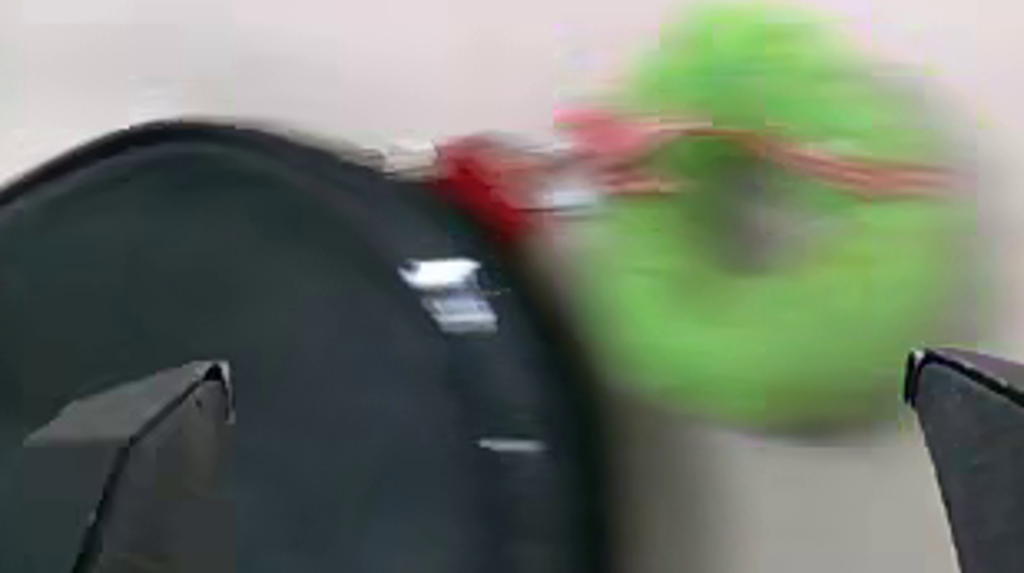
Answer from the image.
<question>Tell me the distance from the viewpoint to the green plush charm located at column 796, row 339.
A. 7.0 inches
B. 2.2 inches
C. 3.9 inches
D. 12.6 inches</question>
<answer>A</answer>
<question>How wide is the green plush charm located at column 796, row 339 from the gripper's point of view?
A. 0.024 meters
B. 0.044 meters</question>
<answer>B</answer>
